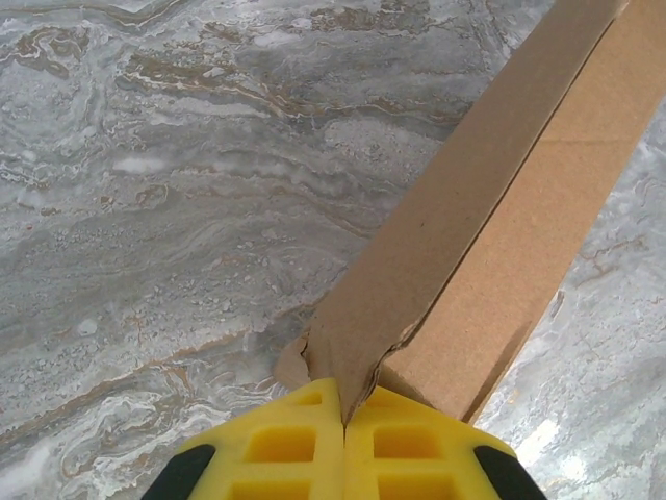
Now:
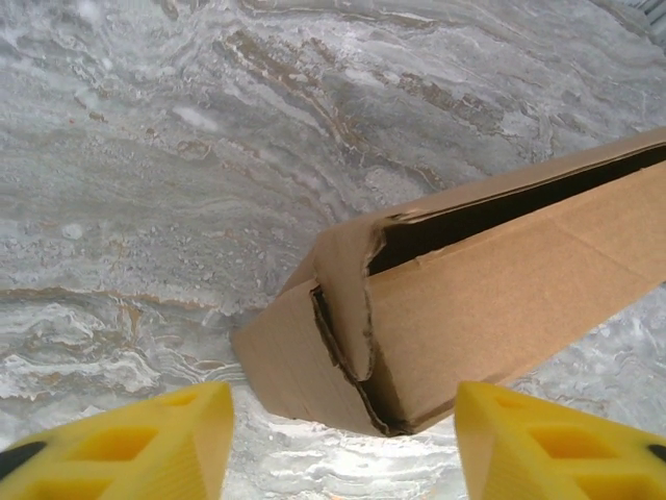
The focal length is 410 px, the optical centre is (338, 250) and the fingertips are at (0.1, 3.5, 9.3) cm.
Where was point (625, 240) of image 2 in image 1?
[589, 112]
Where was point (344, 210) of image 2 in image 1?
[320, 180]
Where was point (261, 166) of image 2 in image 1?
[222, 178]
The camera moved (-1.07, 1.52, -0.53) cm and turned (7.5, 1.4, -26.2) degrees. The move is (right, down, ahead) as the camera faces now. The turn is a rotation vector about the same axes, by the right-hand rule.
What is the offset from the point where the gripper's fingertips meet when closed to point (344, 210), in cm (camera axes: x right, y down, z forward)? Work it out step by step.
Same point in image 1: (320, 180)
Lens distortion: small
Without the rotation = (320, 180) rotated by (-7.5, -1.4, 26.2) degrees = (331, 230)
Disparity in y = 230 - 210 = 20 px
Pixels from centre = 230 - 250 = -20 px
Depth = (focal length * move down - pixels from centre * move ahead) / disparity = (410 * 1.52 - (-20) * (-0.53)) / 20 = (623.2 - 10.6) / 20 = 612.6 / 20 = 30.6 cm
Right of the camera = (x - centre x) * depth / focal length = (344 - 338) * 30.6 / 410 = 0.4 cm
Down from the camera = (y - centre y) * depth / focal length = (210 - 250) * 30.6 / 410 = -3.0 cm
From the fingertips = (right, down, depth) - fingertips = (0.4, -3.0, 30.6) - (0.1, 3.5, 9.3) = (0.3, -6.5, 21.3) cm
Between the fingers? no
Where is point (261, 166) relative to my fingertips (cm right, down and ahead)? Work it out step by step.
Same point in image 1: (222, 178)
Lens distortion: small
Without the rotation = (222, 178) rotated by (-7.5, -1.4, 26.2) degrees = (245, 185)
Disparity in y = 185 - 166 = 19 px
Pixels from centre = 185 - 250 = -65 px
Depth = (focal length * move down - pixels from centre * move ahead) / disparity = (410 * 1.52 - (-65) * (-0.53)) / 19 = (623.2 - 34.45) / 19 = 588.75 / 19 = 31.0 cm
Right of the camera = (x - centre x) * depth / focal length = (261 - 338) * 31.0 / 410 = -5.8 cm
Down from the camera = (y - centre y) * depth / focal length = (166 - 250) * 31.0 / 410 = -6.4 cm
From the fingertips = (right, down, depth) - fingertips = (-5.8, -6.4, 31.0) - (0.1, 3.5, 9.3) = (-5.9, -9.9, 21.7) cm
Between the fingers? no
